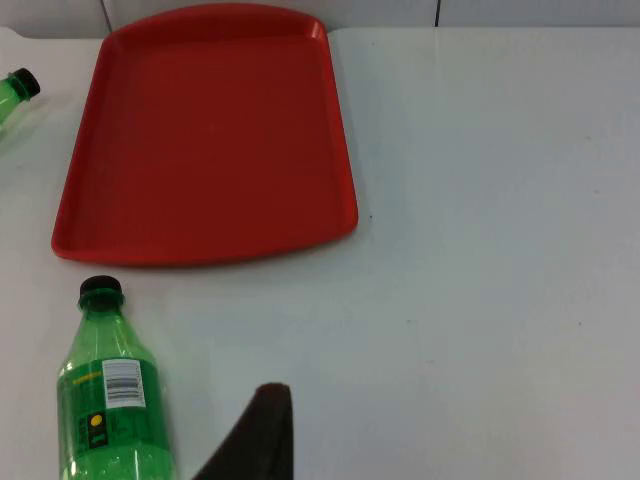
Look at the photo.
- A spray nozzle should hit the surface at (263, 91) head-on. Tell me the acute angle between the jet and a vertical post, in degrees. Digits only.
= 0
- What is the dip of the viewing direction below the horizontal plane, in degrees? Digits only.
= 48
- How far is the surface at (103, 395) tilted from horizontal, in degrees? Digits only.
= 8
